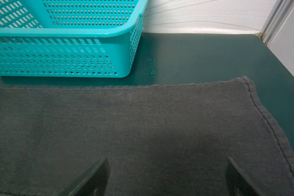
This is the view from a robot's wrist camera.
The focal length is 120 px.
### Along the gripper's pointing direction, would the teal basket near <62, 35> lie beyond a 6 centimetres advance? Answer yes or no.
Yes

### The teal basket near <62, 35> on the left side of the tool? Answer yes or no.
Yes

